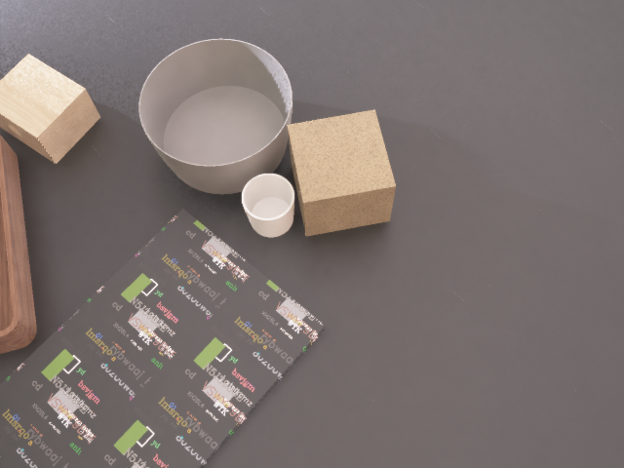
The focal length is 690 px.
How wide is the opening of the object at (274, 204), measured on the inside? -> About 1.6 inches.
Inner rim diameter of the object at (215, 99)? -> About 5.1 inches.
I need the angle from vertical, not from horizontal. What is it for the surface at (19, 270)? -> About 1°.
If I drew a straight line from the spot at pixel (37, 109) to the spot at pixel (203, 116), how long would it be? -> About 5.8 inches.
